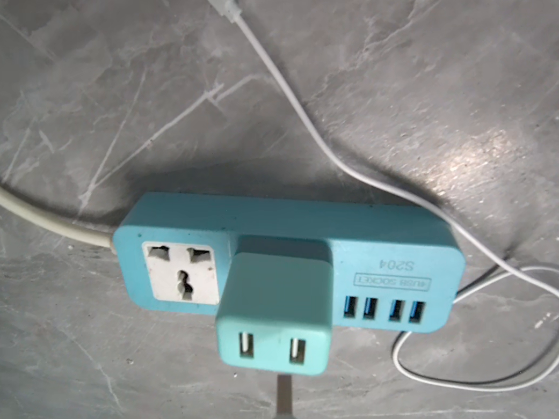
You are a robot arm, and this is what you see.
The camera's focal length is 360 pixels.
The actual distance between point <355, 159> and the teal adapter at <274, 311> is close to 80 millimeters.
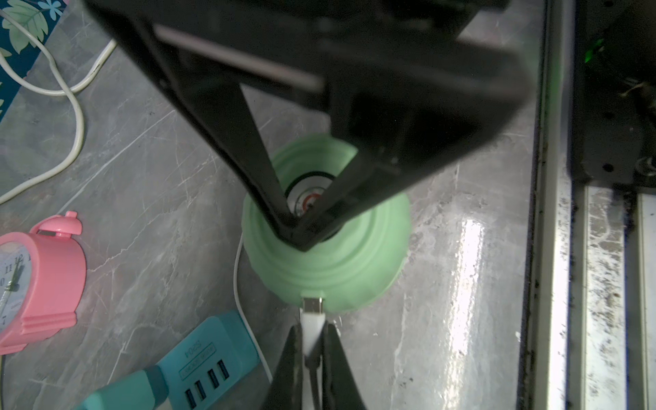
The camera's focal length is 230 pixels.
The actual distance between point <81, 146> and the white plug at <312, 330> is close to 400 millimeters.
